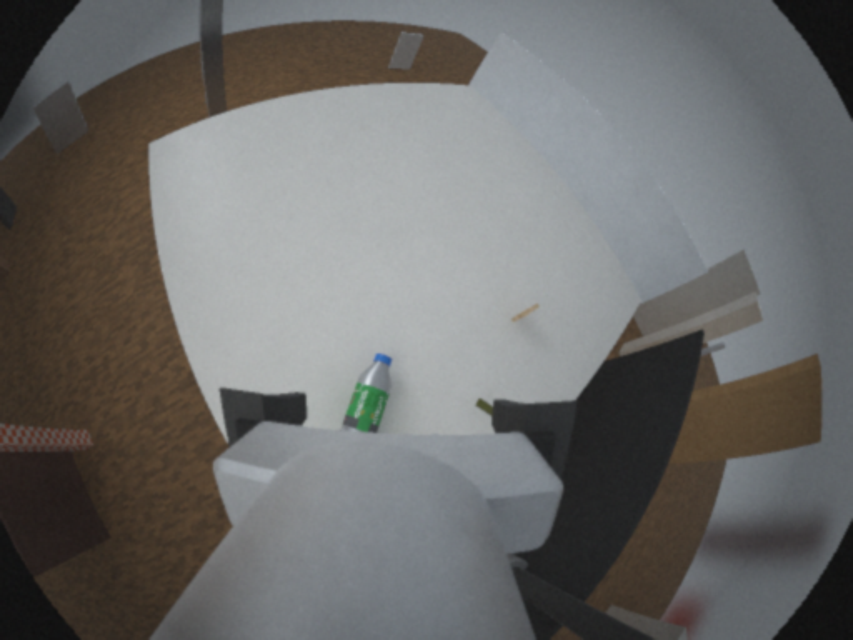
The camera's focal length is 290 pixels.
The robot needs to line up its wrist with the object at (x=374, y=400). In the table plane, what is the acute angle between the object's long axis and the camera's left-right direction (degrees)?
~73°
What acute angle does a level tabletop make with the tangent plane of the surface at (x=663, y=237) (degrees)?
~90°
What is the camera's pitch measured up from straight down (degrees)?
~28°
